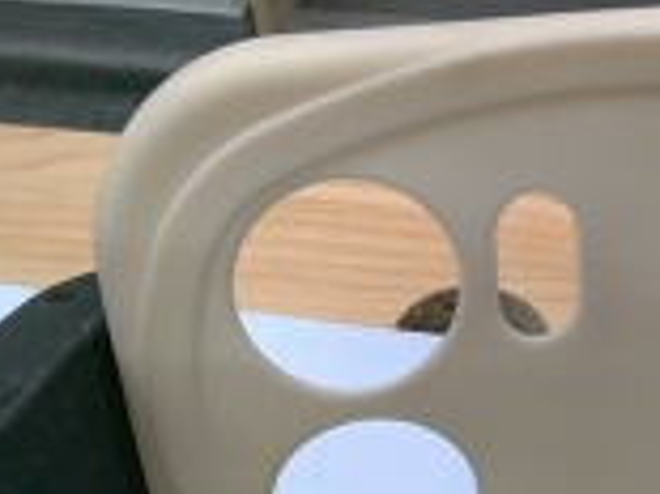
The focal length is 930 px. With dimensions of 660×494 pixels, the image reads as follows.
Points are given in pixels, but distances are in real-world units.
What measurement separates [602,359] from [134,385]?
40 mm

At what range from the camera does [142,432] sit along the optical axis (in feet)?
0.280

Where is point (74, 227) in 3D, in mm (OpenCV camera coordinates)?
(-85, -7, 342)

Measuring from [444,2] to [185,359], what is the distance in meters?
1.562

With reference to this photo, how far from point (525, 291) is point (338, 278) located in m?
0.062

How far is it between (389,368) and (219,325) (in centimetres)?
17.5

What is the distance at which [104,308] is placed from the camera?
83 mm

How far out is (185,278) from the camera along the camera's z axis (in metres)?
0.079

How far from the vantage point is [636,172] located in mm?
73

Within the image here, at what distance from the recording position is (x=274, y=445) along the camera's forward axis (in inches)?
3.37

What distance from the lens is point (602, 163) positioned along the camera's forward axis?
0.238ft

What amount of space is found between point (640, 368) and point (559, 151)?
0.022 meters

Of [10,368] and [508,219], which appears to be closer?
[10,368]

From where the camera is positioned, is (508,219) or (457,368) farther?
(508,219)

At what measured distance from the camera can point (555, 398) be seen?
8.2cm

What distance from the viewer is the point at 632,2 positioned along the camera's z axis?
151.2cm

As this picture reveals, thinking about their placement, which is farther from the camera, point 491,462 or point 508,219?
point 508,219

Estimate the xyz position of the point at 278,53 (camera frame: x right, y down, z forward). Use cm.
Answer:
(-0.4, -1.5, 7.3)

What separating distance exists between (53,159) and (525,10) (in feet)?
4.207

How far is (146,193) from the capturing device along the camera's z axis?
7.6cm

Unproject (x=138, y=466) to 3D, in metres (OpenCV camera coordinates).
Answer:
(-0.016, 0.020, 0.088)
